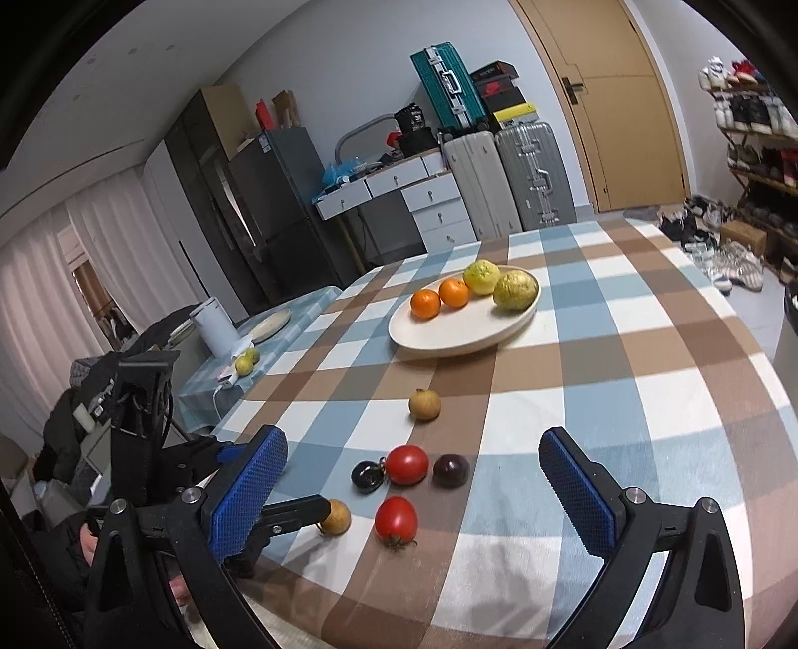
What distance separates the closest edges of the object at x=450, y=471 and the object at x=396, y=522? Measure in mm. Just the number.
26
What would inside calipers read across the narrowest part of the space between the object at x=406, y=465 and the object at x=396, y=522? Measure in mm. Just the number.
21
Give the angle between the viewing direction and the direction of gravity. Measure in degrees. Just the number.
65
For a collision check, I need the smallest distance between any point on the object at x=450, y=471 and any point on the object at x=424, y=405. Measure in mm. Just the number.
60
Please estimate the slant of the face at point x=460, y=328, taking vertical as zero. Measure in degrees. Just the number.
90
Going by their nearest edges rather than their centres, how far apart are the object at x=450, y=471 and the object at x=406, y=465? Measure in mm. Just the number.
10
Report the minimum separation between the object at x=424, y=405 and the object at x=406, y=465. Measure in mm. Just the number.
45
